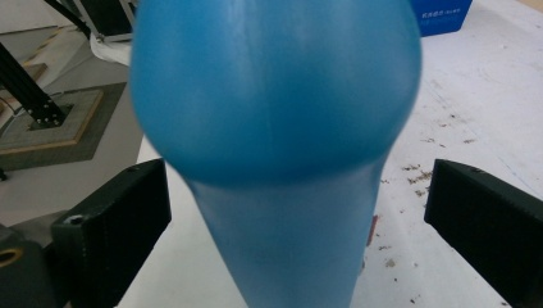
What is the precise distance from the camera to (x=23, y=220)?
1.056 meters

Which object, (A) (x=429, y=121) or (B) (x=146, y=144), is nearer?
(A) (x=429, y=121)

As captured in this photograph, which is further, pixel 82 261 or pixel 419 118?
pixel 419 118

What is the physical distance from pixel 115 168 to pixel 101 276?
1.266 m

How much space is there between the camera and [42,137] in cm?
132.3

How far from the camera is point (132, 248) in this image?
0.240 ft

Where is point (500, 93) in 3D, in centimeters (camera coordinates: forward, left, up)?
(26.5, -22.0, 5.8)

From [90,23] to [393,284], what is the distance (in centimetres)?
219.0

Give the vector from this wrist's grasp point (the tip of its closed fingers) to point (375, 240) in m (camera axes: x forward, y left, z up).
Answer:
(0.071, -0.060, -0.051)

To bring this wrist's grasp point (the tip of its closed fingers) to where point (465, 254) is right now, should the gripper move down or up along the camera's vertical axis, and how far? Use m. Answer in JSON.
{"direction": "down", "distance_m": 0.023}

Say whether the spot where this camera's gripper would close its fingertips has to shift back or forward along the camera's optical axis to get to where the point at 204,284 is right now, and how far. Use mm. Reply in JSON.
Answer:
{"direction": "forward", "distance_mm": 65}

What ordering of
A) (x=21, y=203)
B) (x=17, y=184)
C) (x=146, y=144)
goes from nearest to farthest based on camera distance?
1. (x=146, y=144)
2. (x=21, y=203)
3. (x=17, y=184)

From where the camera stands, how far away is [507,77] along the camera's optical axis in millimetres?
279

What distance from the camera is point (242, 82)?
3.6 cm

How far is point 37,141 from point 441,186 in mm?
1683

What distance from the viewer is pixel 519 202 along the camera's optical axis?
0.066 meters

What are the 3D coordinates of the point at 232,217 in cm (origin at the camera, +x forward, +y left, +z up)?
(5.0, 0.7, -1.2)

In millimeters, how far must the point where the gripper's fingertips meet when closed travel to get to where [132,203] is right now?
60

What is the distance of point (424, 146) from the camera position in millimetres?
230

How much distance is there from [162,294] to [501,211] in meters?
0.182

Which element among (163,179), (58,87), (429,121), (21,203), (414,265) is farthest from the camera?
(58,87)

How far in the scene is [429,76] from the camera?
29.4 centimetres

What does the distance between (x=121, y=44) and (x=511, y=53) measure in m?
2.039

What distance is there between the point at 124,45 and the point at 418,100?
1.984 meters

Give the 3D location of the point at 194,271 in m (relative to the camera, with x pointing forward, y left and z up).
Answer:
(0.183, 0.051, -0.078)

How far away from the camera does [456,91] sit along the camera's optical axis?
272mm

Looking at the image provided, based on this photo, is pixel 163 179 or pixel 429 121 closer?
pixel 163 179
